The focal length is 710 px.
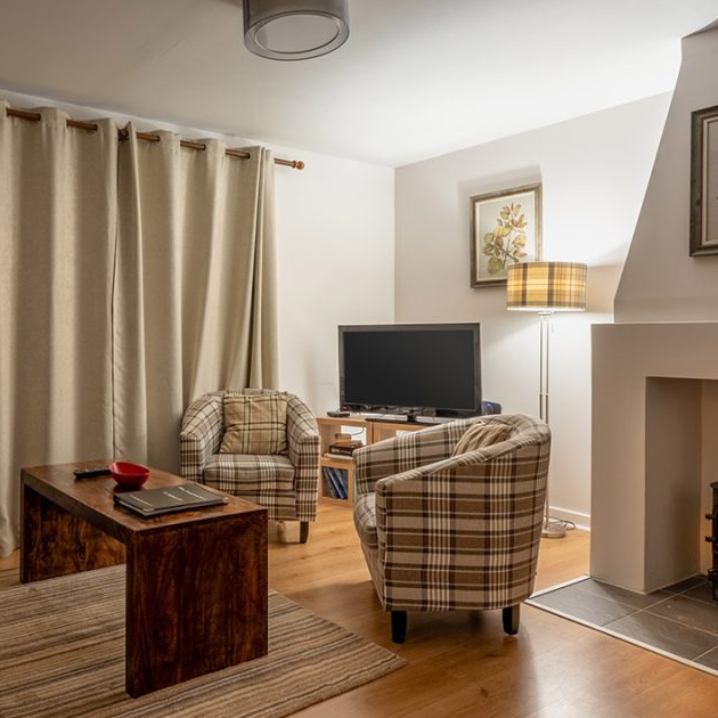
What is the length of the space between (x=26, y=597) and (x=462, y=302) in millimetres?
3150

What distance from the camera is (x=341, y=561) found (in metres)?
3.51

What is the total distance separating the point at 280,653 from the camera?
2434mm

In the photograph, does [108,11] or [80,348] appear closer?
[108,11]

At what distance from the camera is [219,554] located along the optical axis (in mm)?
2287

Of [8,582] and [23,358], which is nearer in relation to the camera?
[8,582]

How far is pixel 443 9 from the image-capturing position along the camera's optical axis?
2789 mm

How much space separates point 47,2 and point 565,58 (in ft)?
7.24

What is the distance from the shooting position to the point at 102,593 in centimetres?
299

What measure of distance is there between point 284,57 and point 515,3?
92 centimetres

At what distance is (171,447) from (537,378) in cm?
224

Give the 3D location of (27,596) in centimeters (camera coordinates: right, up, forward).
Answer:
(-138, -99, 293)

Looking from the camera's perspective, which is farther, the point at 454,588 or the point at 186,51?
the point at 186,51

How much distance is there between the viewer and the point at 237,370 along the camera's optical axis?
4388 millimetres

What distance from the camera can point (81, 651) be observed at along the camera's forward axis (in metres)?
2.45

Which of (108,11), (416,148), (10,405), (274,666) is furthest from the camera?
(416,148)

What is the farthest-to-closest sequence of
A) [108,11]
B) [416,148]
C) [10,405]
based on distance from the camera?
[416,148]
[10,405]
[108,11]

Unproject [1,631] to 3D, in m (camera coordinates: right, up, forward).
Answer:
(-1.32, -1.01, 2.59)

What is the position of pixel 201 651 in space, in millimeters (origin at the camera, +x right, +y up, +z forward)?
(-506, -937, 2259)

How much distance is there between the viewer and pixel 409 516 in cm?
247

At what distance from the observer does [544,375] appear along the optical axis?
14.1 feet

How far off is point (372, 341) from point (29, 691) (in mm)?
2947

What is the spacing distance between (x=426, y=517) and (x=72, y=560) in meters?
1.74
